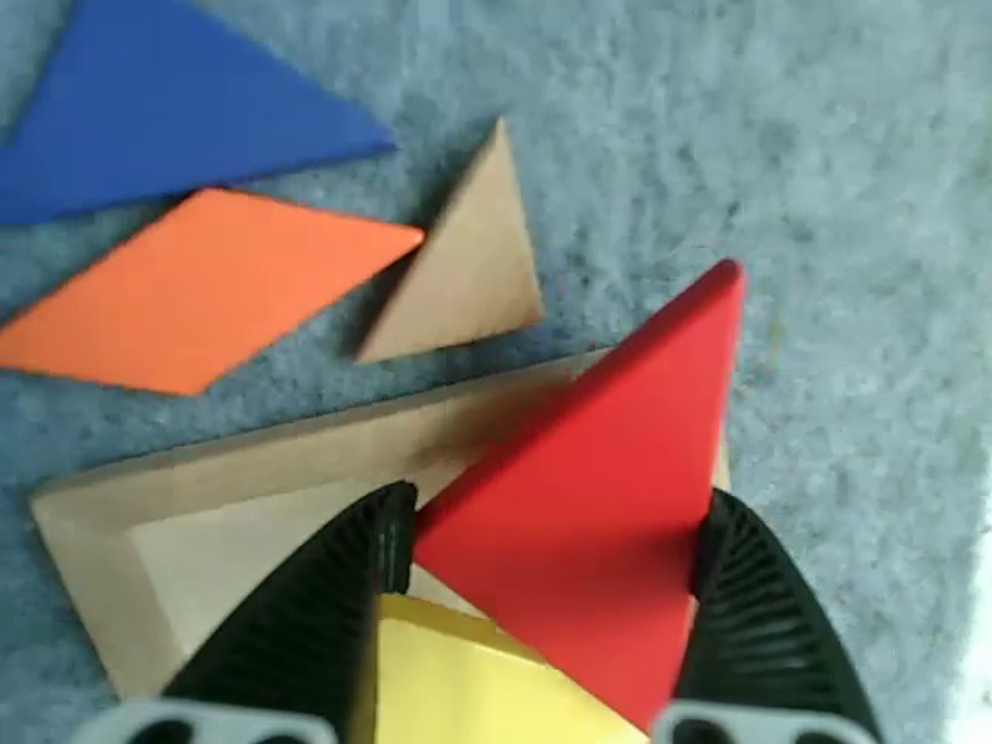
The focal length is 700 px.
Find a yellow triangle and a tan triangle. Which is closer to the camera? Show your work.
Yellow triangle: at (467, 684), depth ≈ 13.5 cm
Tan triangle: at (456, 264), depth ≈ 11.4 cm
Compare the depths: 11.4 < 13.5
Answer: tan triangle
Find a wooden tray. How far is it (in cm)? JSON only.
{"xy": [217, 464], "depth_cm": 11.8}
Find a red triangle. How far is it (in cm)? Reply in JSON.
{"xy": [622, 434], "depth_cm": 10.3}
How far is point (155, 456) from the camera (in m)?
0.12
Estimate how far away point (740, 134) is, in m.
0.12
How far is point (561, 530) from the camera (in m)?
0.11
